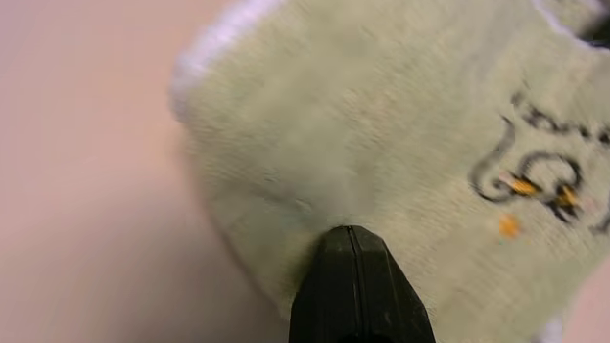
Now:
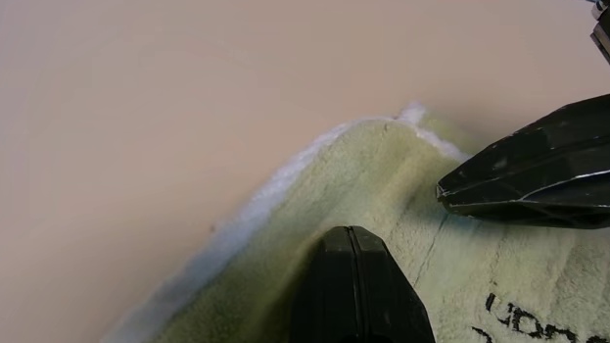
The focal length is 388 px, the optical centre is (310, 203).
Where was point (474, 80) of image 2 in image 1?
out of view
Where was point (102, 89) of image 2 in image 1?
out of view
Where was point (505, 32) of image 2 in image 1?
out of view
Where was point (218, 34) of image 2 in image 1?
out of view
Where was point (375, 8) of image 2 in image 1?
out of view
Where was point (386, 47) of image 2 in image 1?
out of view
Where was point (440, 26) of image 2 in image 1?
out of view
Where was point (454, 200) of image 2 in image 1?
moved
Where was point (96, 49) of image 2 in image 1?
out of view
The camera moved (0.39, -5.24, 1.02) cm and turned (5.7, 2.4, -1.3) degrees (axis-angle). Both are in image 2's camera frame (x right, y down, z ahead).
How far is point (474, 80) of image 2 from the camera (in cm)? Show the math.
Same point in image 1: out of view, so can't triangulate
Depth ~ 23.8 cm
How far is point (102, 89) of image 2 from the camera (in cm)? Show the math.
Same point in image 1: out of view, so can't triangulate
Depth ~ 20.0 cm
